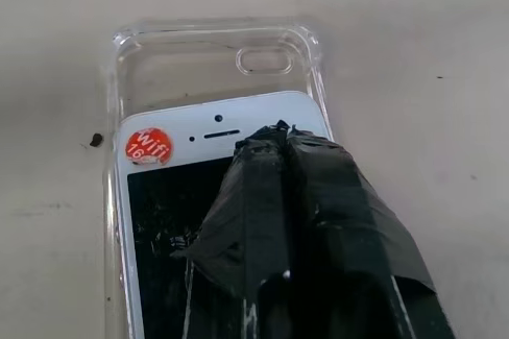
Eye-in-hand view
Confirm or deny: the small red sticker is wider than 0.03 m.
no
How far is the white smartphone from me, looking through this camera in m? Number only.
0.101
